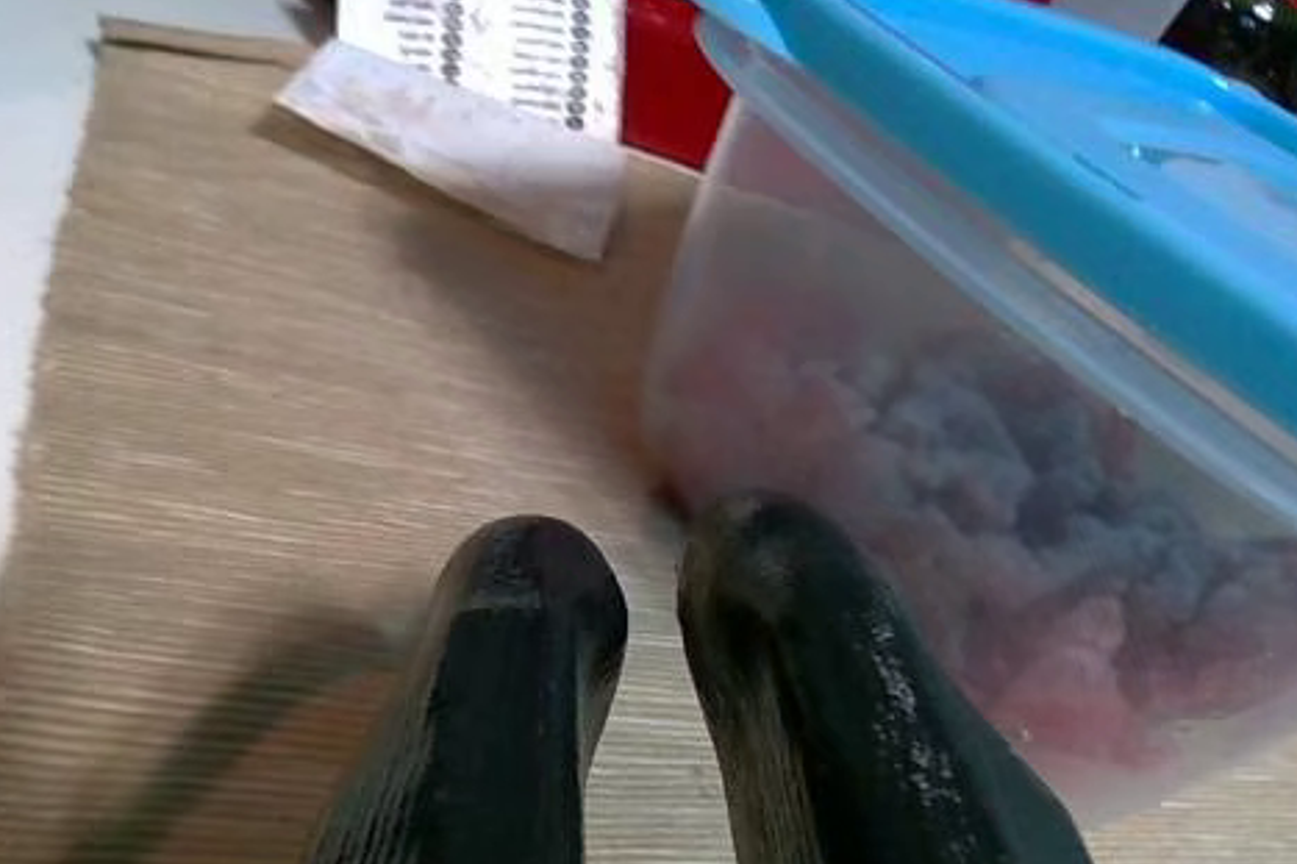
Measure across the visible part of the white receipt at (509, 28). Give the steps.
Physical size: about 7.2 cm
Edges: (339, 3), (622, 45)
Size in the image = sqrt((622 - 339)^2 + (45 - 3)^2) = 286 px
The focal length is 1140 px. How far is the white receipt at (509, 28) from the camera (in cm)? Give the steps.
Distance from the camera = focal length * physical size / size in the image = 1140 * 7.2 / 286 = 28.7 cm
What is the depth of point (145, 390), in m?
0.178
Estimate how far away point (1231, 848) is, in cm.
20.1
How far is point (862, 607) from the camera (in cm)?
7.7
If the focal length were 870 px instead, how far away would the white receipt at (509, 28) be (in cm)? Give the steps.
Distance from the camera = focal length * physical size / size in the image = 870 * 7.2 / 286 = 21.9 cm
